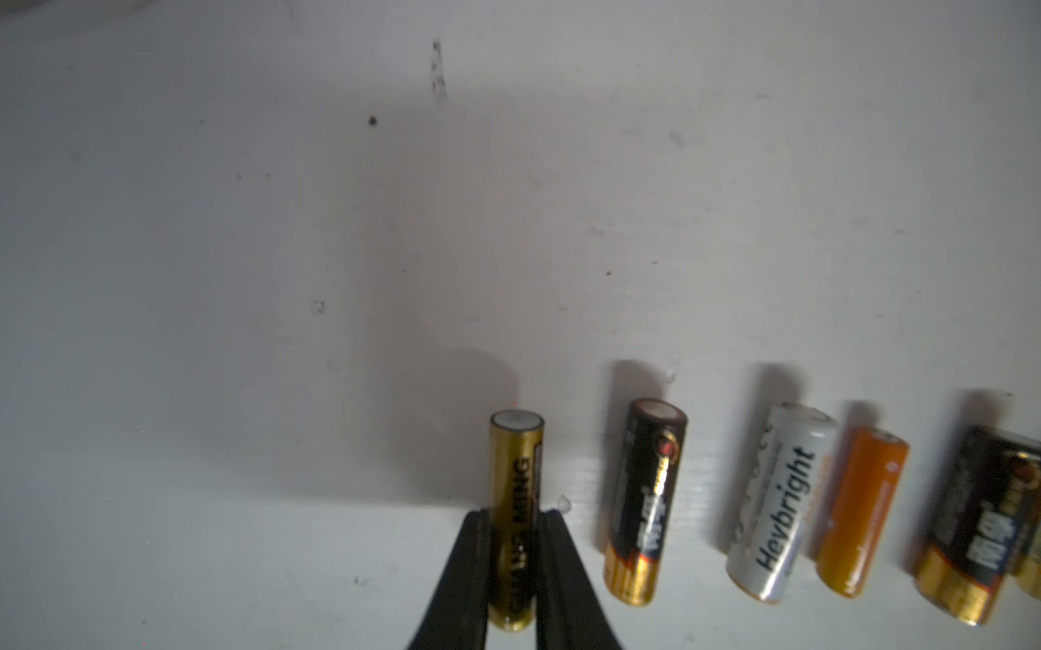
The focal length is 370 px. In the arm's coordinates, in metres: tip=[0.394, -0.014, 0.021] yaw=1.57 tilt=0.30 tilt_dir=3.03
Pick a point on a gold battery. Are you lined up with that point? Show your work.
Gold battery: at (515, 456)
Where the gripper would land: (516, 525)
Gap right in the picture ≈ 0.000 m
Gap up in the picture ≈ 0.024 m
Picture right, in the arm's axes = (cos(yaw), sin(yaw)) = (cos(1.57), sin(1.57)) = (0.001, 1.000)
Picture up, in the arm's axes = (-sin(yaw), cos(yaw)) = (-1.000, 0.001)
Move = gap right × picture right + gap up × picture up = 0.000 × (0.001, 1.000) + 0.024 × (-1.000, 0.001) = (-0.024, 0.000) m
Goal = tip + move = (0.394, -0.014) + (-0.024, 0.000) = (0.370, -0.014) m
Length of the move = √((-0.024)² + 0.000²) = 0.024 m
Lined up (within 0.02 m)? 0.024 ≥ 0.02, so no
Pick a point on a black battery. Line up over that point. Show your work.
Black battery: at (647, 495)
Where the gripper would land: (516, 525)
Gap right in the picture ≈ 0.032 m
Gap up in the picture ≈ 0.010 m
Picture right, in the arm's axes = (cos(yaw), sin(yaw)) = (cos(1.57), sin(1.57)) = (0.001, 1.000)
Picture up, in the arm's axes = (-sin(yaw), cos(yaw)) = (-1.000, 0.001)
Move = gap right × picture right + gap up × picture up = 0.032 × (0.001, 1.000) + 0.010 × (-1.000, 0.001) = (-0.010, 0.032) m
Goal = tip + move = (0.394, -0.014) + (-0.010, 0.032) = (0.384, 0.018) m
Length of the move = √((-0.010)² + 0.032²) = 0.034 m
Already lined up (within 0.02 m)? 0.034 ≥ 0.02, so no
